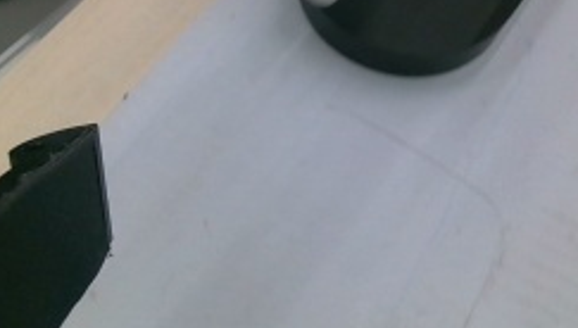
In this picture, how far from the camera is the point at (x=310, y=257)? Round it. Tell me briefly.
About 12 in from the camera.
In this picture, how far from the camera is the point at (x=334, y=217)? Round it. Tell me briefly.
About 12 in from the camera.
In this picture, how far from the camera is the point at (x=388, y=10)? Round it. Tell me briefly.
About 14 in from the camera.
